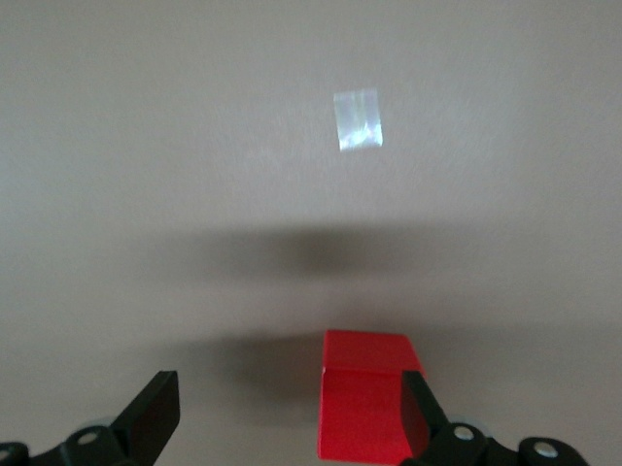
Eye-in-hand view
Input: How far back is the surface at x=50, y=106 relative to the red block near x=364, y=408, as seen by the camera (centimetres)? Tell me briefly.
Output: by 3.8 centimeters
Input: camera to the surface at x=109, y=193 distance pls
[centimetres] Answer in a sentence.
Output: It's 21.7 centimeters away.
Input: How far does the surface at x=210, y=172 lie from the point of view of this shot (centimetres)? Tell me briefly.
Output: About 21.3 centimeters from the camera.
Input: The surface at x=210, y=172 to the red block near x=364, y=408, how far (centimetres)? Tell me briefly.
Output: Best guess: 14.8 centimeters.
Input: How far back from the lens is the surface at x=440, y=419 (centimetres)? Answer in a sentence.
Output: That's 11.4 centimeters.
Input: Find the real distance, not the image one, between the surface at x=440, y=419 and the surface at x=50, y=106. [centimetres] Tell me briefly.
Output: Somewhere around 25.0 centimeters.
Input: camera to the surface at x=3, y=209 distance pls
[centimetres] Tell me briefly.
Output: Around 22.1 centimeters.
